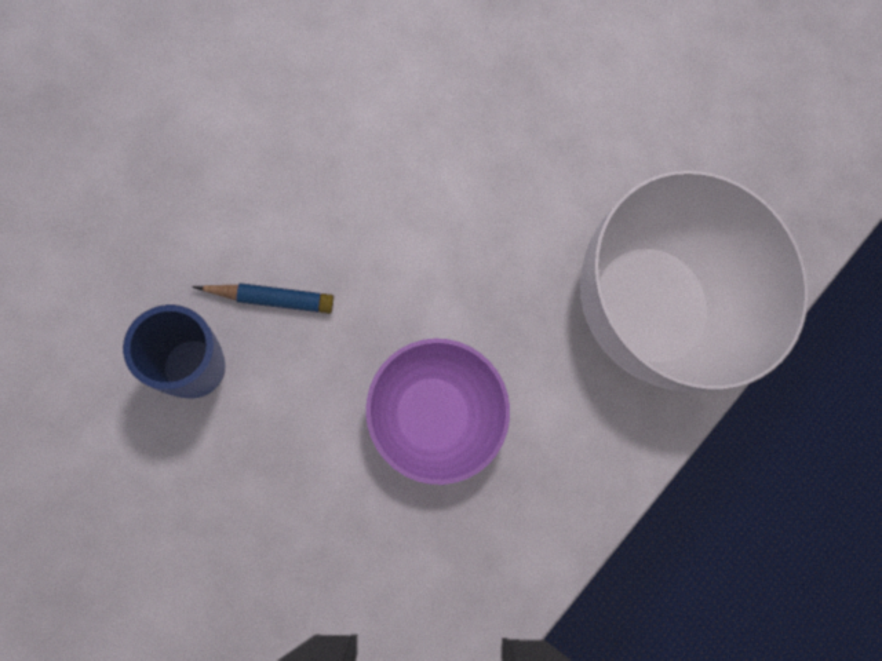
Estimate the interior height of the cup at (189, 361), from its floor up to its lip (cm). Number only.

7.2

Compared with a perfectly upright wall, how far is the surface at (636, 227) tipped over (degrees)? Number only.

34

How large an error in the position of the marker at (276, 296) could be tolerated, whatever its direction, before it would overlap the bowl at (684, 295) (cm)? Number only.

16.5

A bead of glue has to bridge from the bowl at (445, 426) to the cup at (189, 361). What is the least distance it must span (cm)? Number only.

9.1

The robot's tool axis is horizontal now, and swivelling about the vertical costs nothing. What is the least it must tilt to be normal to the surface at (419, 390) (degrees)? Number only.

89

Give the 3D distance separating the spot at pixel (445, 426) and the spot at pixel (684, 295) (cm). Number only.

20.5

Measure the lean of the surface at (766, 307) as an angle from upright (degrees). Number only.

15

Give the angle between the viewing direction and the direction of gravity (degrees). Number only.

15

